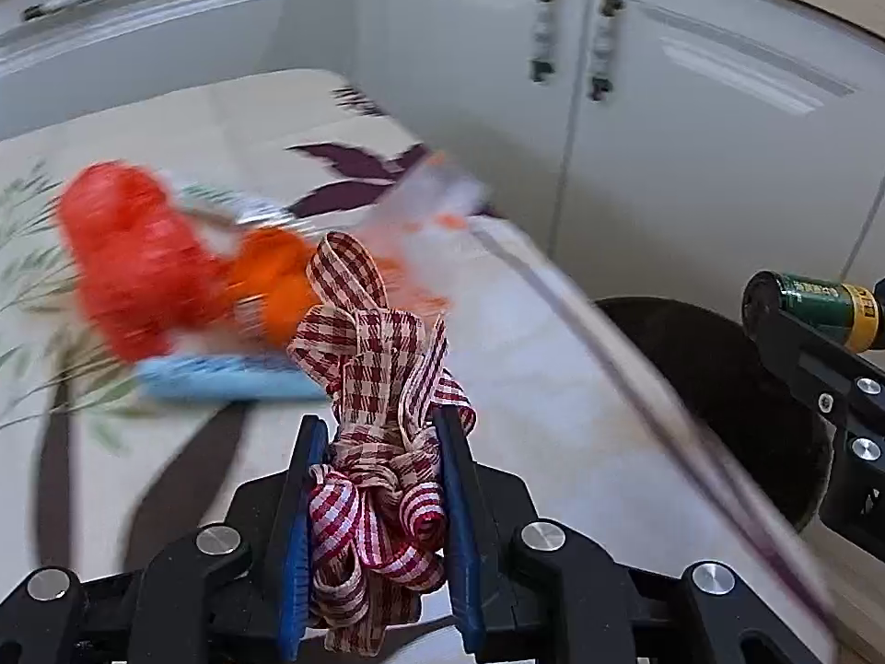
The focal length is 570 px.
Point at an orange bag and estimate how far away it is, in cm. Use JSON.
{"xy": [274, 282], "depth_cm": 18.6}
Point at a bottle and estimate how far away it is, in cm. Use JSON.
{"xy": [813, 302], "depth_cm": 13.7}
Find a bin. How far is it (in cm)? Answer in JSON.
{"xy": [721, 355], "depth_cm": 46.2}
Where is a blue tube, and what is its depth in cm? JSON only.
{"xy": [224, 383], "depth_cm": 18.0}
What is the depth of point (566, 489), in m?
0.160
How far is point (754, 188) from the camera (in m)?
0.449
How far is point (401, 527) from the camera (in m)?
0.091
